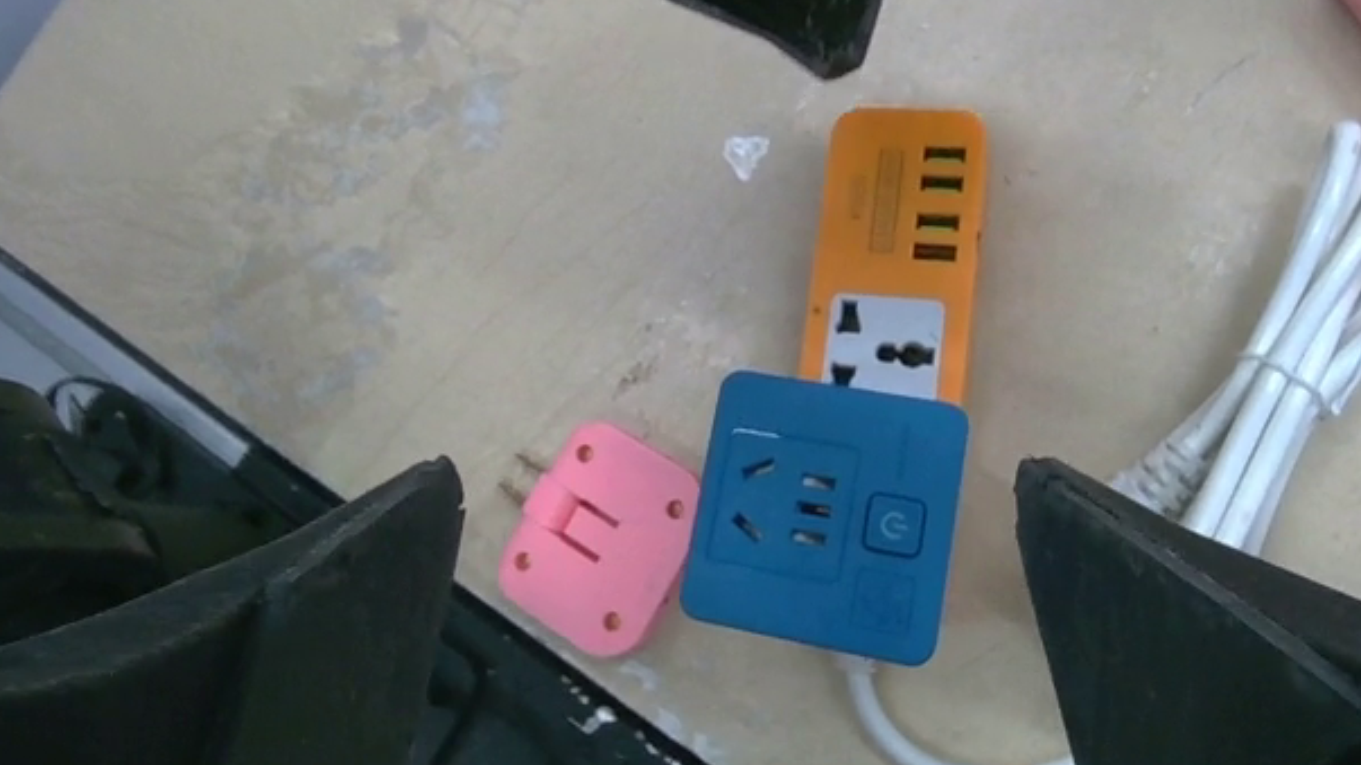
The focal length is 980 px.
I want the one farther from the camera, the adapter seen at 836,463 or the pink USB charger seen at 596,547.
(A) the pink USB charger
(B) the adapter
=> A
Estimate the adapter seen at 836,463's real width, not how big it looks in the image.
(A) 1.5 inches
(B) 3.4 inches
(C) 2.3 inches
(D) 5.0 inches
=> C
